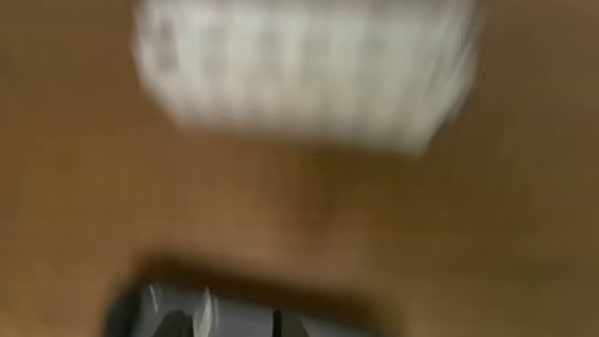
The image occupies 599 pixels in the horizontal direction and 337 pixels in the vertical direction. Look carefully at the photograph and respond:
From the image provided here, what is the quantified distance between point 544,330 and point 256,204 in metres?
0.191

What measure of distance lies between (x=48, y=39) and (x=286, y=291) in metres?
0.261

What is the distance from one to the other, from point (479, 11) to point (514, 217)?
13.9 centimetres

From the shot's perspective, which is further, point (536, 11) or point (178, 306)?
point (536, 11)

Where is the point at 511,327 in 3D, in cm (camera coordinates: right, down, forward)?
(12.7, 9.7, 31.4)

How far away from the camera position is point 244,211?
33.1 cm

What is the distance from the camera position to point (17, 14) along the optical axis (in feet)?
1.196

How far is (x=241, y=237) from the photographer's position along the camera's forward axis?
328 millimetres

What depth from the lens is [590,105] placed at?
1.107 ft

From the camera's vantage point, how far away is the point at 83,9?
1.190 feet

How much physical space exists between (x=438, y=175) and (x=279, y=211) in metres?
0.105

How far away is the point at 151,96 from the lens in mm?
349

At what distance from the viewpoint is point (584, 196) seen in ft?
1.073

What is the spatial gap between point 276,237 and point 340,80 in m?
0.110

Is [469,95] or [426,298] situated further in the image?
[469,95]

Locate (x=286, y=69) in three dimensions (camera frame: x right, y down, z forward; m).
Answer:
(-0.009, -0.062, 0.312)

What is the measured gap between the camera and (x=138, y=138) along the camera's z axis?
344mm

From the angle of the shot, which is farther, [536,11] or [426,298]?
[536,11]

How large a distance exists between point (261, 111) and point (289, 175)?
0.163 feet

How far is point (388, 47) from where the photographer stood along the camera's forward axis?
10.41 inches

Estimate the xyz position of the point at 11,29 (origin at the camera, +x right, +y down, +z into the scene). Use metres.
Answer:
(-0.227, -0.110, 0.362)
